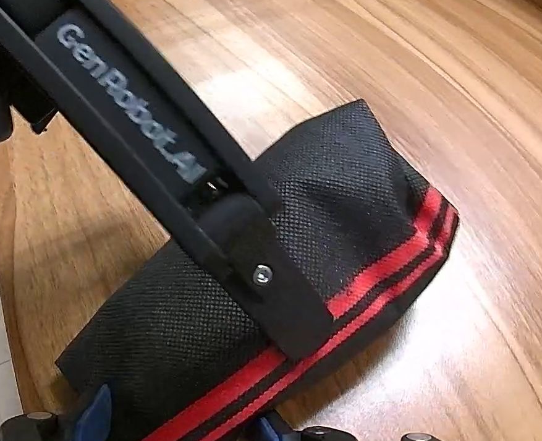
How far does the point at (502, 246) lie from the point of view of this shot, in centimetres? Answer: 23.1
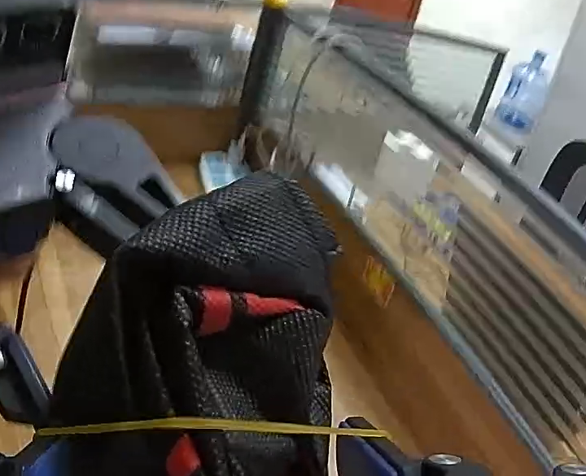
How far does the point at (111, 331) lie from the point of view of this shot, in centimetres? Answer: 11.1
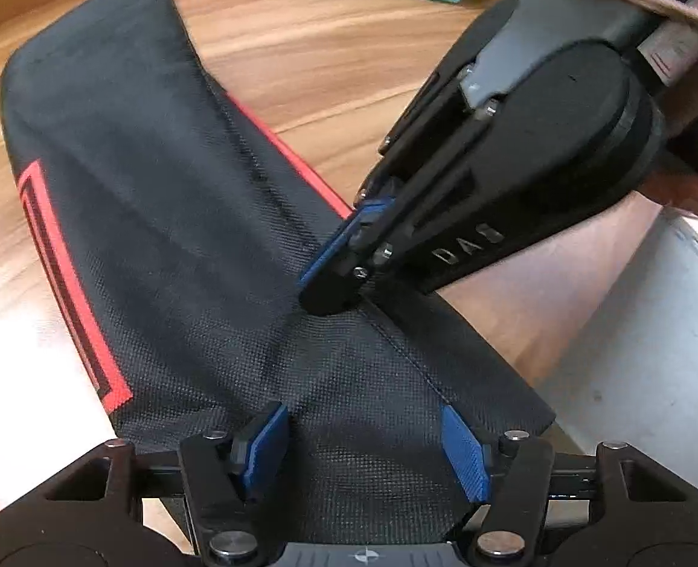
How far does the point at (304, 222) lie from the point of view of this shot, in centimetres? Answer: 17.7
